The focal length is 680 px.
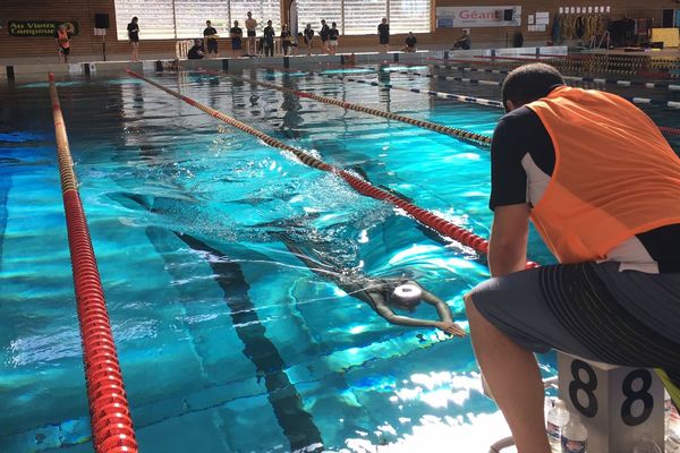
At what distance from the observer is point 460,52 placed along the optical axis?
25266mm

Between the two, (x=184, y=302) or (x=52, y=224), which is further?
(x=52, y=224)

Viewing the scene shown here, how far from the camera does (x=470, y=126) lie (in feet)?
28.8

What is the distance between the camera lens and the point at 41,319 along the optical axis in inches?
129

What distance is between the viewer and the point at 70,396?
258 cm

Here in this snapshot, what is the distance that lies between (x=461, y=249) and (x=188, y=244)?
1.73m

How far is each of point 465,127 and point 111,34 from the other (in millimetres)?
19493

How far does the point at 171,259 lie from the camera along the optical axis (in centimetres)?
410

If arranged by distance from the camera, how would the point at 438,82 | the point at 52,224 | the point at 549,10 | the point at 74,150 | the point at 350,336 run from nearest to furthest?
the point at 350,336 < the point at 52,224 < the point at 74,150 < the point at 438,82 < the point at 549,10

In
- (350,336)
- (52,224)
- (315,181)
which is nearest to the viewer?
(350,336)

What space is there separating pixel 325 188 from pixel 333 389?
3.17 metres

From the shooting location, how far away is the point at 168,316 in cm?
329

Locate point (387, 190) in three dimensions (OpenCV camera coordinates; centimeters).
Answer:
(39, -30, 567)

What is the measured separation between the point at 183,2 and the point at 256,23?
3.00 m

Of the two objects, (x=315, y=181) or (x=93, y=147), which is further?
(x=93, y=147)

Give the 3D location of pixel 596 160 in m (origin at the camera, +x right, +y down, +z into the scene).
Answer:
(0.60, -0.16, 1.59)

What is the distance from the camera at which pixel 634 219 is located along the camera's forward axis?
5.01ft

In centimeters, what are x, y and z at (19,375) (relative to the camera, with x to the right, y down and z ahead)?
(-129, 60, 273)

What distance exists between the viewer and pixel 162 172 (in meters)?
6.33

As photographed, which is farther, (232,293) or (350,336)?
(232,293)

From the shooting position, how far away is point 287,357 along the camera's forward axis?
284 cm

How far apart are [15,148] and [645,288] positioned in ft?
26.2

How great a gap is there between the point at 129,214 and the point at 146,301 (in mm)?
1738
